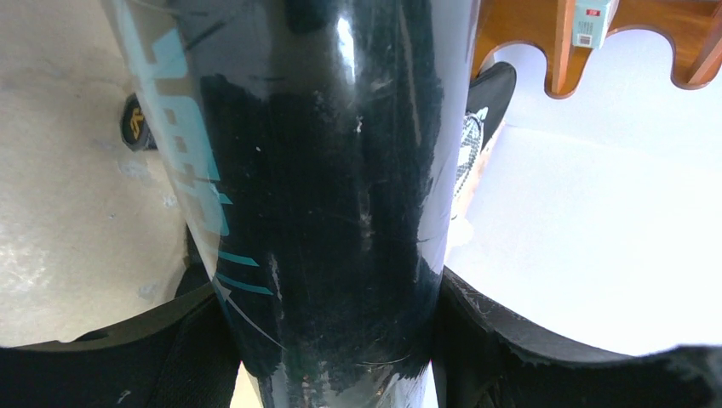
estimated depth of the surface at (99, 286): 8.7 in
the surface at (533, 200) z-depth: 36.5 in
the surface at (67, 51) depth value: 6.8 in
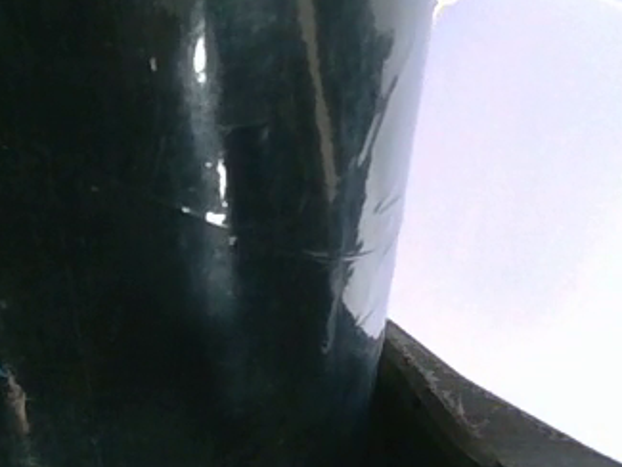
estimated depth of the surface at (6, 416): 3.3 in
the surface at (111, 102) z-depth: 2.6 in
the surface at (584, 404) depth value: 36.4 in
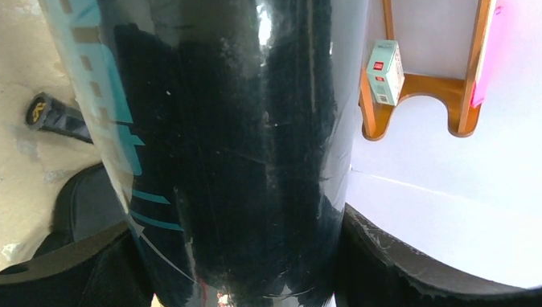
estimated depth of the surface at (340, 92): 3.0 in
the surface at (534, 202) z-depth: 32.6 in
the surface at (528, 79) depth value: 21.0 in
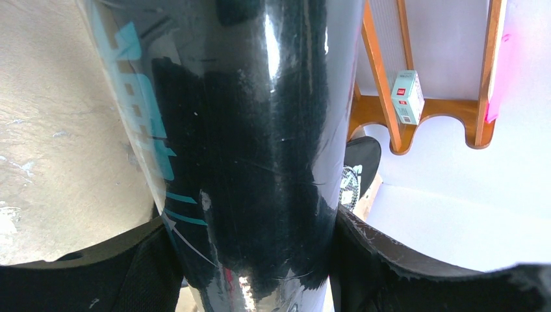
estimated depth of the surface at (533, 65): 18.0 in
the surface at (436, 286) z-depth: 2.0 in
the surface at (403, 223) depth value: 38.5 in
